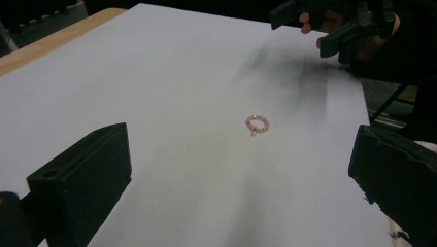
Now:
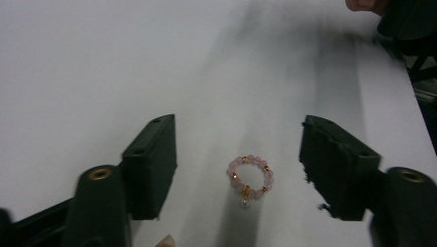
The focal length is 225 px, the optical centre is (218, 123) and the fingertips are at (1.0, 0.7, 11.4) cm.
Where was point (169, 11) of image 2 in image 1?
[213, 53]
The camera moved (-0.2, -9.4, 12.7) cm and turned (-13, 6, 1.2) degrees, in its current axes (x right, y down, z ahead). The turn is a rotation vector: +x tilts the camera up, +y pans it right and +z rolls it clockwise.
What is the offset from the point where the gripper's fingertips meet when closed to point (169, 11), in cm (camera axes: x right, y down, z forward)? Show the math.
Match in image 1: (213, 53)
Lens distortion: small
Corrected for the turn = (213, 53) rotated by (13, -6, -1.2) degrees = (185, -9)
Parallax in y = -9 - 11 = -20 px
Pixels from centre = -9 - 123 = -132 px
Depth = (focal length * move down - pixels from centre * move ahead) / parallax = (225 * (-9.4) - (-132) * 12.7) / (-20) = (-2115 - (-1676.4)) / (-20) = -438.6 / (-20) = 21.9 cm
Right of the camera = (x - centre x) * depth / focal length = (169 - 218) * 21.9 / 225 = -4.8 cm
Down from the camera = (y - centre y) * depth / focal length = (11 - 123) * 21.9 / 225 = -10.9 cm
Offset = (right, down, depth) - fingertips = (-4.8, -10.9, 21.9) - (1.0, 0.7, 11.4) = (-5.8, -11.6, 10.5) cm
Between the fingers? no
